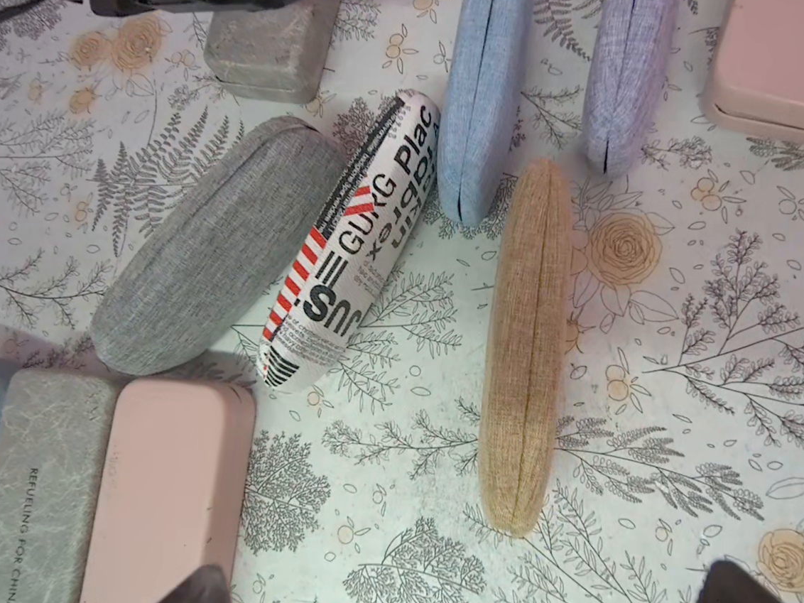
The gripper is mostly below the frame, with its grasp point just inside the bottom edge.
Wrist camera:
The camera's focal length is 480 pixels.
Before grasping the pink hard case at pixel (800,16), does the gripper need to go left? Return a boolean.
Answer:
False
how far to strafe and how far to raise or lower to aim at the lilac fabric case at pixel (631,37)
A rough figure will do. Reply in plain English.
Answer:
Move the gripper 3 in right and 4 in up.
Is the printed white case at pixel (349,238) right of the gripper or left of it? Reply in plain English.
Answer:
Should be left.
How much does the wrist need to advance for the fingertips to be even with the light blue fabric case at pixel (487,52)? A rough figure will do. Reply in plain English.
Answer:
Approximately 8 in.
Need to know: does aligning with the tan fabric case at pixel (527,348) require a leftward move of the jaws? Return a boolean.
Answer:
False
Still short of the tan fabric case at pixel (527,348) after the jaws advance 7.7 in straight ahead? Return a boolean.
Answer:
False
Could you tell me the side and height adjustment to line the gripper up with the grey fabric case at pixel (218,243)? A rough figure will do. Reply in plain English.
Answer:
The offset is 5 in left and 0 in up.
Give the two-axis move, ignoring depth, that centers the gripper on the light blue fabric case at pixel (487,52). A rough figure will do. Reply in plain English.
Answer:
That's 0 in right and 4 in up.
